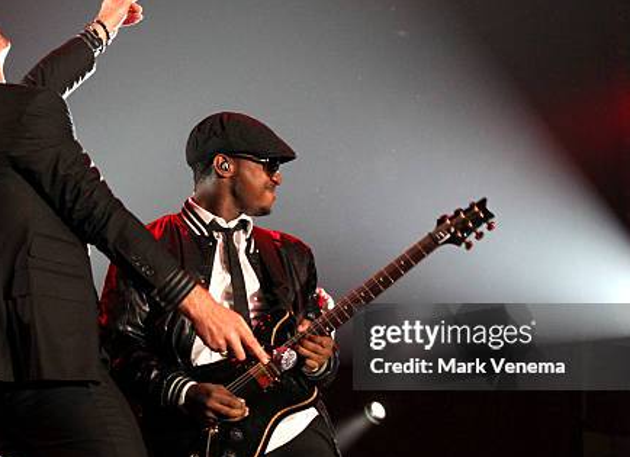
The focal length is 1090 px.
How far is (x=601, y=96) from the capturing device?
6758 millimetres

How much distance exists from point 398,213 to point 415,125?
1.75 feet

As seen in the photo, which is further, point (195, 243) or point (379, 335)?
point (379, 335)

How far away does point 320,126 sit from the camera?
637cm

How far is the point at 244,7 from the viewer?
20.9 ft

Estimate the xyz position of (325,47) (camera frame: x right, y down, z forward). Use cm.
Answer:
(6, -106, 639)

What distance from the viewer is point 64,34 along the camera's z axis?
628 cm

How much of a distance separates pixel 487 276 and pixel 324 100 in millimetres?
1413

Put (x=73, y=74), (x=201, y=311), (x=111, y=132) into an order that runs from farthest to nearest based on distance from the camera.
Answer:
(x=111, y=132) → (x=73, y=74) → (x=201, y=311)

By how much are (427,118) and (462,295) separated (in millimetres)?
1073

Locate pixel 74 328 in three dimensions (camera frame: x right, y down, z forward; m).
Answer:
(-0.50, 0.21, 2.25)

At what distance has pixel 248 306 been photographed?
136 inches

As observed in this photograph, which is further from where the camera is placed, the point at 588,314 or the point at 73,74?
the point at 588,314

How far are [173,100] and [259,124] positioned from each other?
2.62 metres

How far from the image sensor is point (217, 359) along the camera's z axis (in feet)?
11.1

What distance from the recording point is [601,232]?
6469mm

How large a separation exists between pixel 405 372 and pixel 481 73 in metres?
1.84

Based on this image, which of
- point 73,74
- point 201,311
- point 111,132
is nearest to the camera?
point 201,311

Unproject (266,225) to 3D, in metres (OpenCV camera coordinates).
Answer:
(-0.29, -0.02, 6.49)

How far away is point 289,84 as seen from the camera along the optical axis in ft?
20.8

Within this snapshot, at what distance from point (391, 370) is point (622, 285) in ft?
4.72

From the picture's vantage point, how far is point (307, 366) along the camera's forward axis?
10.8 feet
